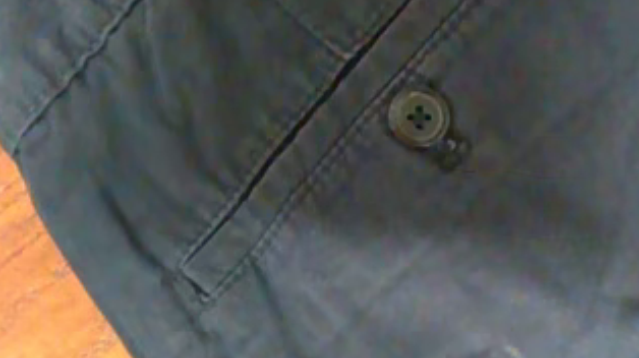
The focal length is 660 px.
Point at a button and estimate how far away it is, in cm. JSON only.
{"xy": [420, 108], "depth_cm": 16.5}
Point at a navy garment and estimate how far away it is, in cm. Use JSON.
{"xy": [479, 346], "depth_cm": 16.7}
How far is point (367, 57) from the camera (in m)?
0.165
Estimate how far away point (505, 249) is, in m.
0.165
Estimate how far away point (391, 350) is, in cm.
16.9
